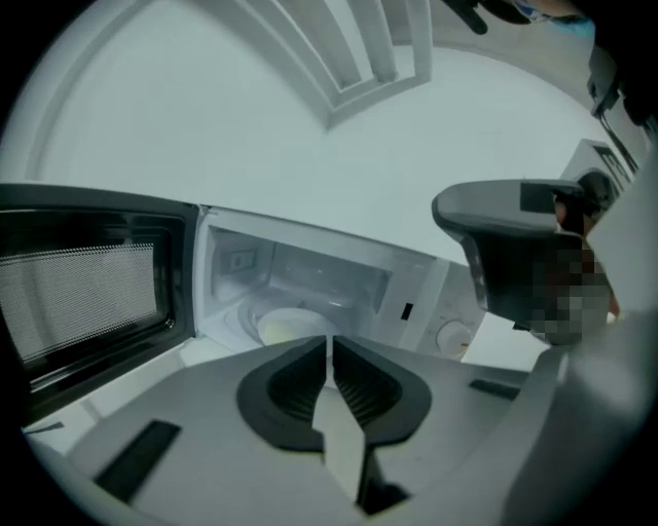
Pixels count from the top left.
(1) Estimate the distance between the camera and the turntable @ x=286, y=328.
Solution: 237 millimetres
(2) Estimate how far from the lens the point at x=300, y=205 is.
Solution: 181 millimetres
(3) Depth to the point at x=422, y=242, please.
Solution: 167 millimetres
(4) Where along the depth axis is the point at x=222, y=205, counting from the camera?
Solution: 187 millimetres
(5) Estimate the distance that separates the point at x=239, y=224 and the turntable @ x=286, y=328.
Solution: 175 millimetres
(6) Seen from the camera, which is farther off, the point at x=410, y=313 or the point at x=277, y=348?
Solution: the point at x=410, y=313
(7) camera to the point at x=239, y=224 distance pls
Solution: 186 millimetres
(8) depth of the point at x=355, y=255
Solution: 175 millimetres
